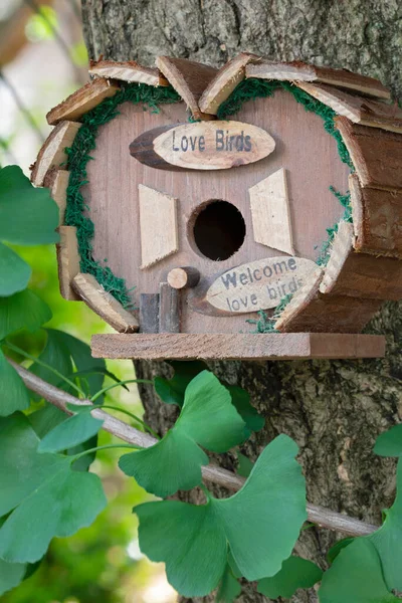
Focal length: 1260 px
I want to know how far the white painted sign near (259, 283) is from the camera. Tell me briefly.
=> Looking through the camera, the white painted sign near (259, 283) is about 72.5 centimetres away.
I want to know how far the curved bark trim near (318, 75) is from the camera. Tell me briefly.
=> Looking through the camera, the curved bark trim near (318, 75) is about 67.7 centimetres away.
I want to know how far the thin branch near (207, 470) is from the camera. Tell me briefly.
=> Looking through the camera, the thin branch near (207, 470) is about 73.7 centimetres away.
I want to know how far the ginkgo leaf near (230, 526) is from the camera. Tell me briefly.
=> Looking through the camera, the ginkgo leaf near (230, 526) is about 66.5 centimetres away.
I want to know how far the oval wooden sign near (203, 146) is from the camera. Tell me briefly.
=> Looking through the camera, the oval wooden sign near (203, 146) is about 73.9 centimetres away.
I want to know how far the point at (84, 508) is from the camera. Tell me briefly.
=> Looking through the camera, the point at (84, 508) is about 67.0 centimetres away.
